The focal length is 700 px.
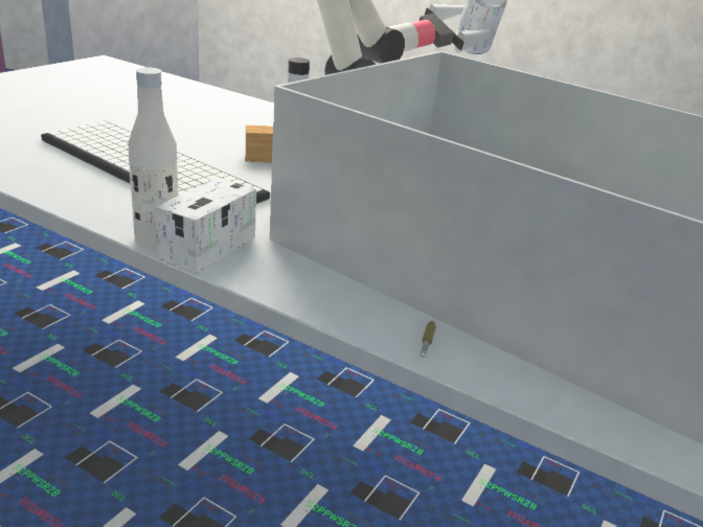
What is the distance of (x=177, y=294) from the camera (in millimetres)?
2017

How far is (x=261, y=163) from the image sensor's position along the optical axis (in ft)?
4.105

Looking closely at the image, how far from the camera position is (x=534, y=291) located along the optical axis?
29.64 inches

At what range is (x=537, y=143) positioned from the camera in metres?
1.117

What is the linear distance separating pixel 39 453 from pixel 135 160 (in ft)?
2.776

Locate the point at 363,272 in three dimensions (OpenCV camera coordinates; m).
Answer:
(0.016, 0.011, 0.902)

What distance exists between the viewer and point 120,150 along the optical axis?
3.944 feet

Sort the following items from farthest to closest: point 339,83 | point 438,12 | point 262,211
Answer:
point 438,12 > point 262,211 > point 339,83

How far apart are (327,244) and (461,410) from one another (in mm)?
298

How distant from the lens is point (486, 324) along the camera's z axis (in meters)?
0.807

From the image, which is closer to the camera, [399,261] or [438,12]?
[399,261]

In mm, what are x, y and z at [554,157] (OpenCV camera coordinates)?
(324, -169, 1106)

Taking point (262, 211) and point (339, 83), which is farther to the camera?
point (262, 211)

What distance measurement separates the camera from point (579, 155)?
1080mm

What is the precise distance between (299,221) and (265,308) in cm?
15.3

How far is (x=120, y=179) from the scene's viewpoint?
113.4cm

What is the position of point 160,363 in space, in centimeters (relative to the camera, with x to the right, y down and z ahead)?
(-46.9, 24.6, 173.5)

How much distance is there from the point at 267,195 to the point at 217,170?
11.1 cm

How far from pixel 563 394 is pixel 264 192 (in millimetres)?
572

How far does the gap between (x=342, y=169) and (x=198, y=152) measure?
49.4 centimetres

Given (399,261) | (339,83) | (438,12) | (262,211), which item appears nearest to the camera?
(399,261)

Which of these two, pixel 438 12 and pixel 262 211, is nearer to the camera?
pixel 262 211

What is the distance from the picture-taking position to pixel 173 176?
2.989 ft
